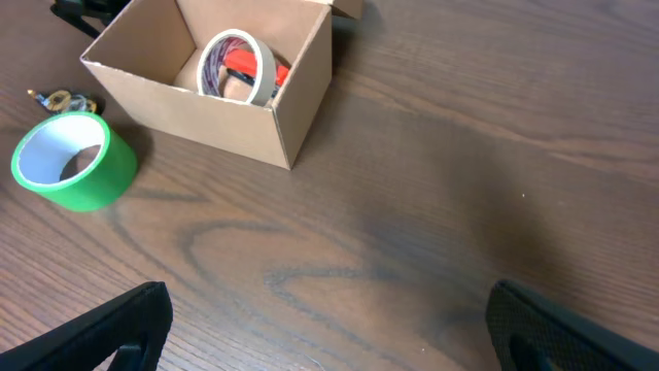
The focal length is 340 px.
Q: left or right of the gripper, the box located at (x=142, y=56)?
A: left
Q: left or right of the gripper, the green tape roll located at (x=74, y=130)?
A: left
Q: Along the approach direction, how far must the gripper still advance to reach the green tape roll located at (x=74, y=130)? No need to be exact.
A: 0.26 metres
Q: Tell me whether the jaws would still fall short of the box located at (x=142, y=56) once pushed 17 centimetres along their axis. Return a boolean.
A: true
